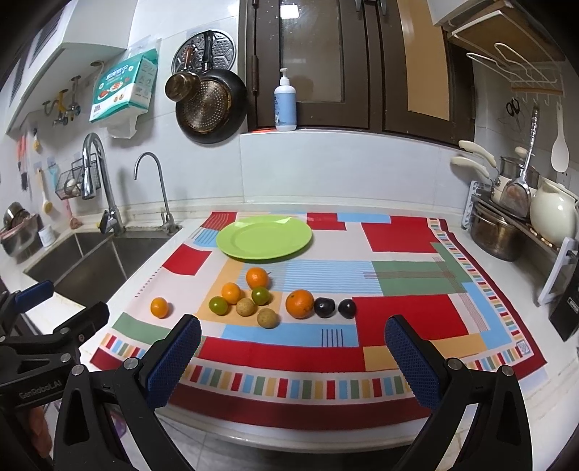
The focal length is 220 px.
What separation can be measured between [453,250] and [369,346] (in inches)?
15.23

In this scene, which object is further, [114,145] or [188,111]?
[114,145]

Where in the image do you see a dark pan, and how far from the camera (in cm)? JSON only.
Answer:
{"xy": [214, 105], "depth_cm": 46.5}

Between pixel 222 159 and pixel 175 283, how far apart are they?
0.385m

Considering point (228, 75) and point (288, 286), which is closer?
point (288, 286)

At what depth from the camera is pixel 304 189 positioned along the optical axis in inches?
23.99

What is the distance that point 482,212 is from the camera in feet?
1.436

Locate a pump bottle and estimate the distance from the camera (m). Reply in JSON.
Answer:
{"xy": [285, 103], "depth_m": 0.496}

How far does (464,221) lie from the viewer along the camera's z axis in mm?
554

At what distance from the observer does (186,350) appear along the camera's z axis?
8.6 cm

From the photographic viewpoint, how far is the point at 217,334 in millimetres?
279

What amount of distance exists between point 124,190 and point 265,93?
0.616 m

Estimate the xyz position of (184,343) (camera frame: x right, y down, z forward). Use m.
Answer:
(-0.048, 0.042, 0.085)

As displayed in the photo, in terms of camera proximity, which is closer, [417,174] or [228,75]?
[228,75]

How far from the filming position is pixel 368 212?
602 millimetres

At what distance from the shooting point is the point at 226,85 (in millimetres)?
435

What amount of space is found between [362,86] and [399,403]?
716 millimetres

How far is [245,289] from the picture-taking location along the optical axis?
0.364 m

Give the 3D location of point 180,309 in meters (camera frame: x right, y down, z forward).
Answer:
(-0.179, 0.097, 0.317)
